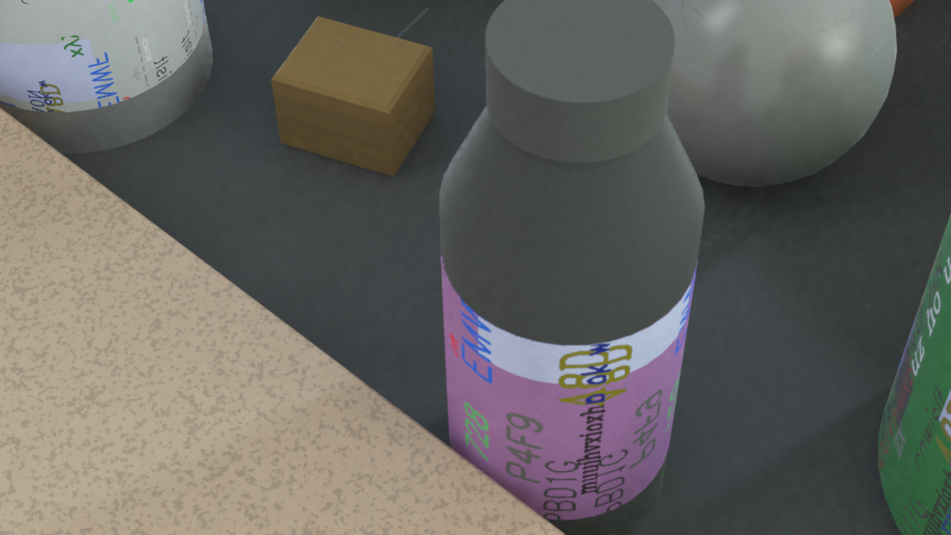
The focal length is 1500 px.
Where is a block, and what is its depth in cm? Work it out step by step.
Location: (354, 95)
Edges: (277, 71), (430, 117)
Span in the image = sqrt((430 - 277)^2 + (117 - 71)^2) = 160 px
Actual span: about 4.3 cm
Distance from the camera = focal length * actual span / span in the image = 1500 * 4.3 / 160 = 40.3 cm
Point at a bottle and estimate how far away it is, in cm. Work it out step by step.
Location: (570, 262)
Edges: (441, 267), (696, 267)
Span in the image = 696 - 441 = 255 px
Actual span: about 4.5 cm
Distance from the camera = focal length * actual span / span in the image = 1500 * 4.5 / 255 = 26.5 cm
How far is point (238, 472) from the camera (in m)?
0.297
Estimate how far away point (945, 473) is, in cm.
28.6
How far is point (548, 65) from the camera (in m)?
0.233
